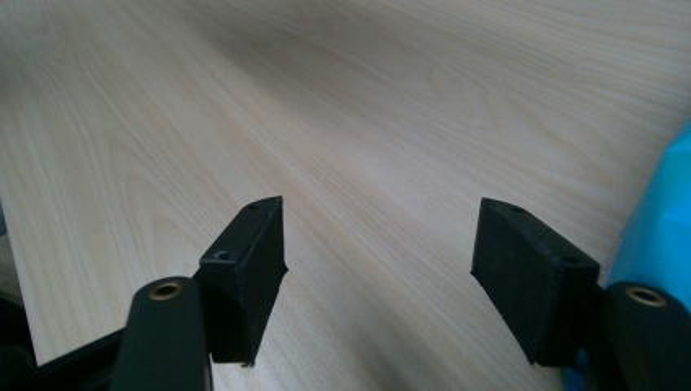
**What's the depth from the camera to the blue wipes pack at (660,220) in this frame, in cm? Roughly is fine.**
10 cm

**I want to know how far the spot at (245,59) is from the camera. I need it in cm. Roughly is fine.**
26 cm

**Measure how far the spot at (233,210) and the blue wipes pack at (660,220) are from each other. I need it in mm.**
166 mm

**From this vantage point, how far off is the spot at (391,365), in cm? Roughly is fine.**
13 cm

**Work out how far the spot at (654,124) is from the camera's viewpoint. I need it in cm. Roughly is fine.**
17 cm

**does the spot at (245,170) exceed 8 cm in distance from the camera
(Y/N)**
Y

